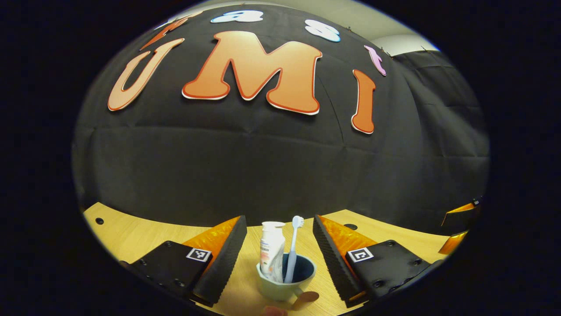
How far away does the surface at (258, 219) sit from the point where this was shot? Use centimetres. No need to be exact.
around 39 cm
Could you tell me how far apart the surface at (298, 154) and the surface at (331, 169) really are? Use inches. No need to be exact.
around 6 in
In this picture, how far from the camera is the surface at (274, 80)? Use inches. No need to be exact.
around 13 in
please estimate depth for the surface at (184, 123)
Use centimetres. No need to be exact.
around 27 cm
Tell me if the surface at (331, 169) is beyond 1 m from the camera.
no
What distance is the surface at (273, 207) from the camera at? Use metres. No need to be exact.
around 0.40 m
